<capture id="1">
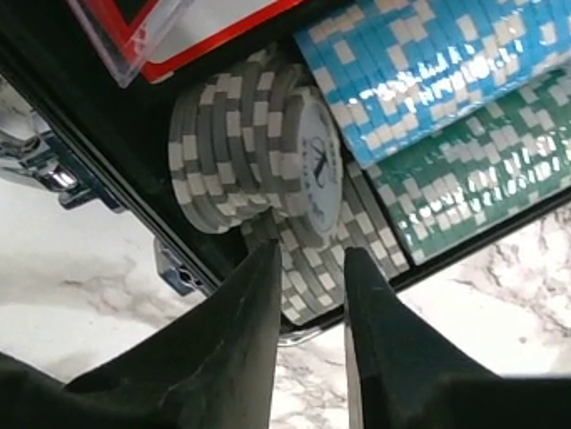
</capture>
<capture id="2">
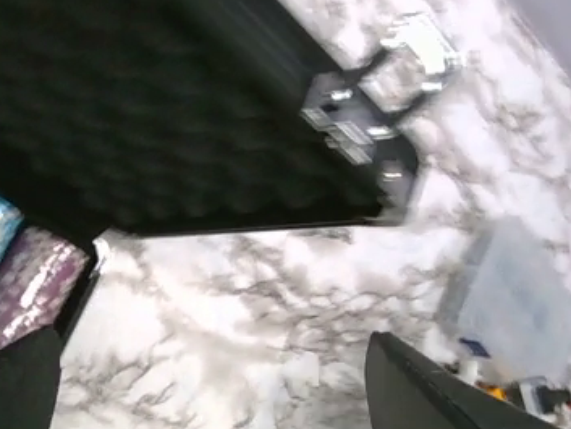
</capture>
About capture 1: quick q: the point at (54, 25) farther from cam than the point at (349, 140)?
No
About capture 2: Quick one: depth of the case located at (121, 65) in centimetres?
21.1 cm
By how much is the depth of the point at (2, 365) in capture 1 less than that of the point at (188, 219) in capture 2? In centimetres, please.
7.2 cm
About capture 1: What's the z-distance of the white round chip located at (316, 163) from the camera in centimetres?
15.2 cm
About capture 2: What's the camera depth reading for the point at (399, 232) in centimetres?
60.3 cm
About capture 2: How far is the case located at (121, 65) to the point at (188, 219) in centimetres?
11.6 cm
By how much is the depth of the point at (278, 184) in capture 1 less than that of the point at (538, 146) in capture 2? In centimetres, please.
62.2 cm
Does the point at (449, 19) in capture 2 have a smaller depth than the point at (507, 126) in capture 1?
No
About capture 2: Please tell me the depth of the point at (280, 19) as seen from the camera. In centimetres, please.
17.8 cm
